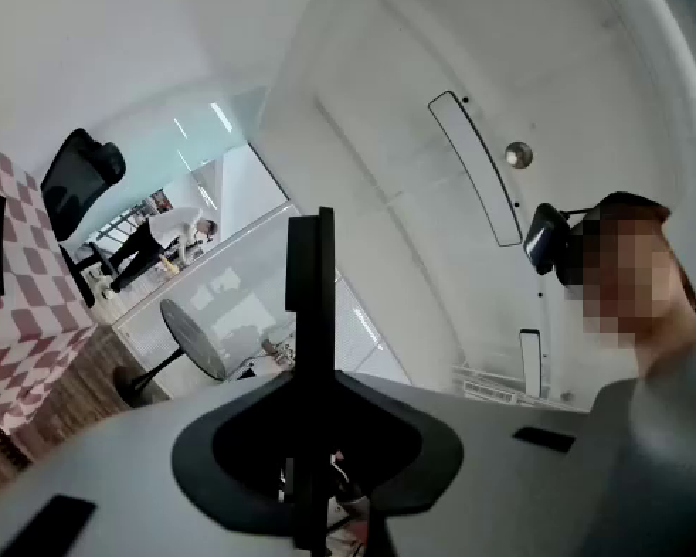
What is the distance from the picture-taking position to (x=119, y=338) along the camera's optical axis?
4.010ft

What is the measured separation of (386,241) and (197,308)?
2.219 m

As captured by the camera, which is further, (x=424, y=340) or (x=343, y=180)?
(x=424, y=340)

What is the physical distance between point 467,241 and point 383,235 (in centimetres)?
95.6

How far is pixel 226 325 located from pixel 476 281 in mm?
2704

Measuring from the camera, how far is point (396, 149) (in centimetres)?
201.6

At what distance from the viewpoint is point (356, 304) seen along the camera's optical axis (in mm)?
2558

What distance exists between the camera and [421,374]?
299.1 cm

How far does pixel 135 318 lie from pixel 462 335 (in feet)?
12.793

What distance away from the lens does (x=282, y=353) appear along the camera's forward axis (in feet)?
6.423

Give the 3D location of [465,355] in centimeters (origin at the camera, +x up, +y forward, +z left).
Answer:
(-118.0, 313.1, -184.6)

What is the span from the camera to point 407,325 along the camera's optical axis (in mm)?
2827

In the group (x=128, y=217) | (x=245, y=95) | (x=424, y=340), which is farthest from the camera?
(x=424, y=340)

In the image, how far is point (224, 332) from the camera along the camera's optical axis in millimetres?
1789

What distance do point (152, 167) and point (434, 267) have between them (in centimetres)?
308.6

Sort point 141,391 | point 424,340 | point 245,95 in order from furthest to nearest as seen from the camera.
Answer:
point 424,340 > point 245,95 > point 141,391

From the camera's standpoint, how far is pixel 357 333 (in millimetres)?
2553

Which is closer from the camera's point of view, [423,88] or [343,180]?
[423,88]

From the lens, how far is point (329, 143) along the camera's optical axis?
93.22 inches

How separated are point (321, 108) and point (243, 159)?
115.4 centimetres

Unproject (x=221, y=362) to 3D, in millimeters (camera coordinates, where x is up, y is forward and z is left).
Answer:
(-773, 1647, 1106)

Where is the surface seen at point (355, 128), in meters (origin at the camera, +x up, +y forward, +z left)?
(1.692, 2.126, -0.131)

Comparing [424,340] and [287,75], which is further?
[424,340]
